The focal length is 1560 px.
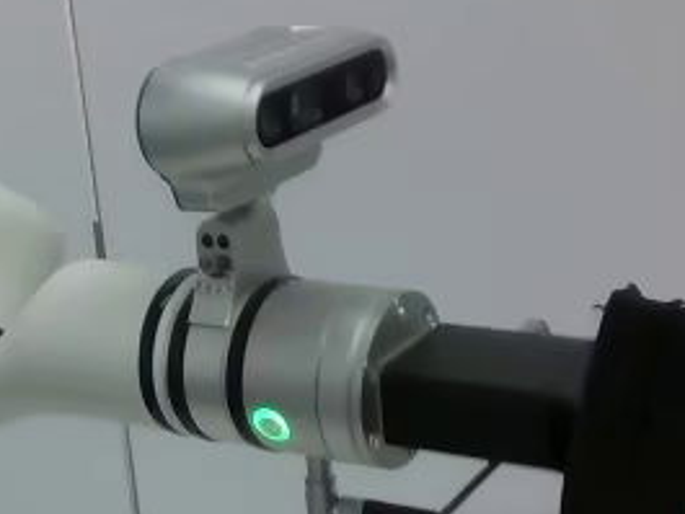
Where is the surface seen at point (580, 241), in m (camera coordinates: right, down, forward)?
(0.134, -0.008, 0.914)

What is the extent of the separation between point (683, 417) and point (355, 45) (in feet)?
0.717

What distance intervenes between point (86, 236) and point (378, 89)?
1.143 feet

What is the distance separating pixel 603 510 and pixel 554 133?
570 millimetres

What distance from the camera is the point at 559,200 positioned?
35.80 inches

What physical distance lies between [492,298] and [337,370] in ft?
1.318

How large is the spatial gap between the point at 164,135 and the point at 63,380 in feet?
0.399

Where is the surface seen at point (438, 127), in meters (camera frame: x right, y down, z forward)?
(0.052, -0.071, 0.889)

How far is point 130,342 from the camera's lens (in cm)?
55.4

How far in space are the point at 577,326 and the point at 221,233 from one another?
0.425 meters

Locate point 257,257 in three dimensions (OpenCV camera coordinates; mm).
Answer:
(-29, 0, 538)

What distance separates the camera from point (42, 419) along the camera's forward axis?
84.3cm

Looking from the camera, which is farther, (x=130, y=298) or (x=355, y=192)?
(x=355, y=192)

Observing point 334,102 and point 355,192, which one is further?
point 355,192

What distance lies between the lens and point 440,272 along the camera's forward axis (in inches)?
35.22

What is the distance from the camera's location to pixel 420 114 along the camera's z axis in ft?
2.905

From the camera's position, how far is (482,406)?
0.491m

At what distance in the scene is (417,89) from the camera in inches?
34.80

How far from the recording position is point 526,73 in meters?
0.899

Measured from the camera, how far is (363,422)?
50.9cm
